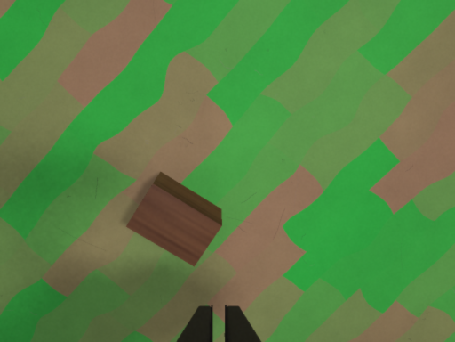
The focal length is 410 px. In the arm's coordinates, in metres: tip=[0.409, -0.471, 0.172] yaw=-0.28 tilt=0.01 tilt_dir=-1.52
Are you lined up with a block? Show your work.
Block: at (177, 219)
Where the gripper would land: (218, 225)
Error right in the picture ~ -0.022 m
Error up in the picture ~ 0.015 m
Picture right, in the arm's axes = (cos(yaw), sin(yaw)) = (cos(-0.28), sin(-0.28)) = (0.961, -0.276)
Picture up, in the arm's axes = (-sin(yaw), cos(yaw)) = (0.276, 0.961)
Move = error right * picture right + error up * picture up = -0.022 * (0.961, -0.276) + 0.015 * (0.276, 0.961) = (-0.017, 0.020) m
New position = tip + move = (0.409, -0.471) + (-0.017, 0.020) = (0.392, -0.451) m
Length of the move = sqrt((-0.017)**2 + 0.020**2) = 0.026 m
Lined up (within 0.02 m)? 0.026 >= 0.02, so no
